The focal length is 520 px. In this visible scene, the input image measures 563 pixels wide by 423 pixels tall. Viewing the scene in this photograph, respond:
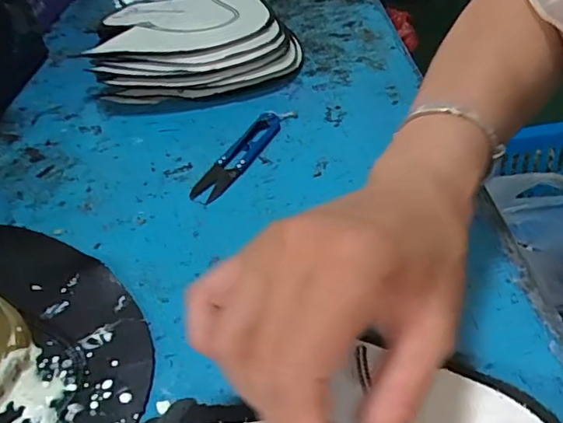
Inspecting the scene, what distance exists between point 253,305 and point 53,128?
1.146 ft

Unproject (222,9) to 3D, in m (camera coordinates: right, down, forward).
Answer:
(-0.056, -0.189, 0.486)

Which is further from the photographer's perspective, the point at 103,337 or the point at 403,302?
the point at 103,337

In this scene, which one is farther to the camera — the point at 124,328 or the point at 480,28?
the point at 480,28

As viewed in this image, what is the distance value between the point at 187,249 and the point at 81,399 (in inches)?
4.21

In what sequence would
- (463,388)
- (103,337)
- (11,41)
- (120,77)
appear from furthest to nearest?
(11,41) → (120,77) → (103,337) → (463,388)

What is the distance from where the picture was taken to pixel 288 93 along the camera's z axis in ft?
1.51

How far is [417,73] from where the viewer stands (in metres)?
0.47

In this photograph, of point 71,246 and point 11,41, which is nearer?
point 71,246

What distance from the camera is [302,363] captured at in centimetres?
15.5

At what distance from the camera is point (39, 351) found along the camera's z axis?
27.2 centimetres

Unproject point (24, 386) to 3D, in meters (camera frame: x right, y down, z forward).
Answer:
(-0.126, 0.086, 0.255)

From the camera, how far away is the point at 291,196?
35.1 centimetres

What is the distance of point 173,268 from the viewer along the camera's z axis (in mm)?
313

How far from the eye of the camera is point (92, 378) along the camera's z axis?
25.6cm

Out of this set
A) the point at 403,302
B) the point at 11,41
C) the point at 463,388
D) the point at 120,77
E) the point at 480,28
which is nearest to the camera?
the point at 403,302

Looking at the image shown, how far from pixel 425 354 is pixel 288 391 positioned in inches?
2.16

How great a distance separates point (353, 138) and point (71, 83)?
11.71 inches

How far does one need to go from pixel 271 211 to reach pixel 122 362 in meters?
0.13

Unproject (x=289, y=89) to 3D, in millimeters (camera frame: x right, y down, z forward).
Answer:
(7, -110, 467)

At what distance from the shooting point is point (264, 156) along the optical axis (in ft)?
1.28

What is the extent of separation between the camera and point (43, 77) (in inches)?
21.49

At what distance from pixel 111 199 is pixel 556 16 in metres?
0.30
